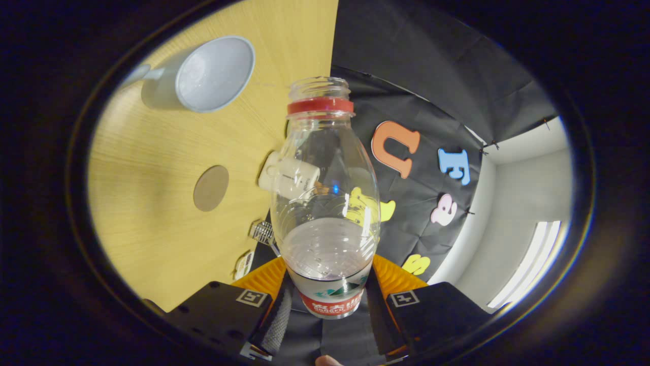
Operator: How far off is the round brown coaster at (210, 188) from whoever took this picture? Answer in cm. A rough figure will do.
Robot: 28 cm
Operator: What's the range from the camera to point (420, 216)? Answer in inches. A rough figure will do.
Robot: 38 in
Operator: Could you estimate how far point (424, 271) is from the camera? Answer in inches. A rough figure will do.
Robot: 40 in
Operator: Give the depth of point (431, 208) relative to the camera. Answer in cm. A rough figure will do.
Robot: 98 cm
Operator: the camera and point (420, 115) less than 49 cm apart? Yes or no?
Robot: no
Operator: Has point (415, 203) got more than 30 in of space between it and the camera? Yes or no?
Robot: yes
